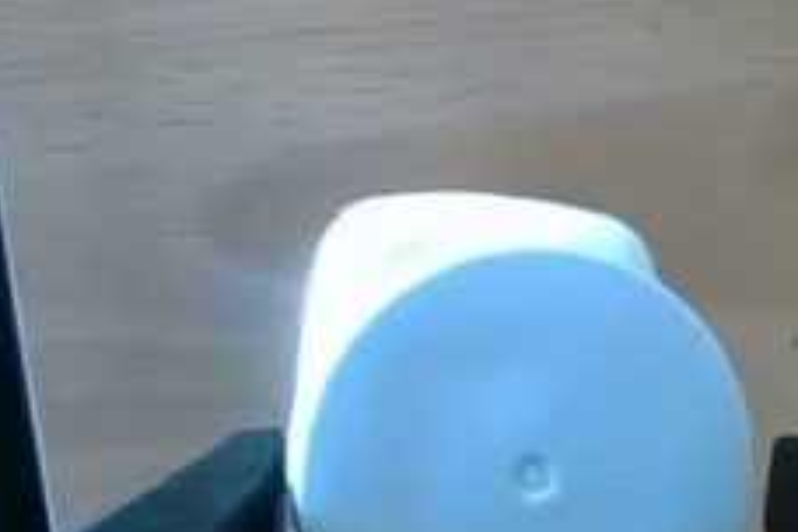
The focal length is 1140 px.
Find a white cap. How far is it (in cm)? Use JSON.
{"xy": [519, 411], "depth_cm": 9.5}
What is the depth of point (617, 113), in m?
0.181
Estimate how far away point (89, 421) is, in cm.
17.1
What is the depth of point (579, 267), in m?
0.096
